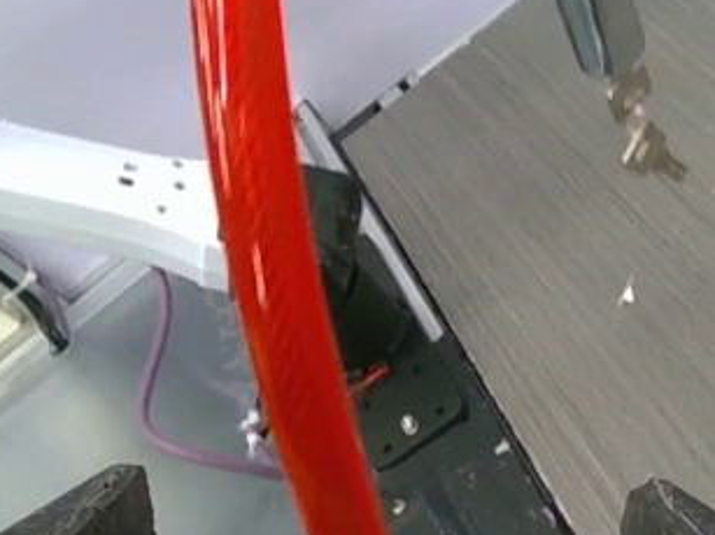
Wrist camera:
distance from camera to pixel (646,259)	59.4 centimeters.
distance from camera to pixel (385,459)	60.6 centimeters.
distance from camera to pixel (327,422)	13.2 centimeters.
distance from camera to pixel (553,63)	75.2 centimeters.
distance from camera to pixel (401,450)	60.4 centimeters.
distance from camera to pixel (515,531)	53.2 centimeters.
